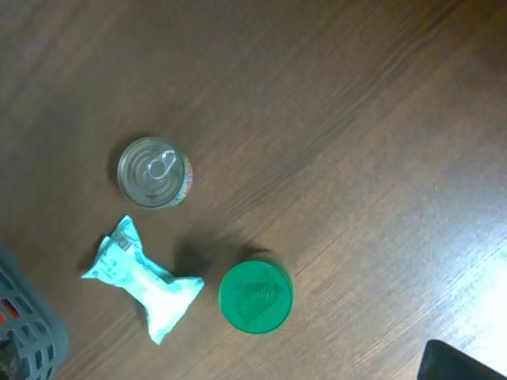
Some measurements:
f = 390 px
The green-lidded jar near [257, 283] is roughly 7cm across.
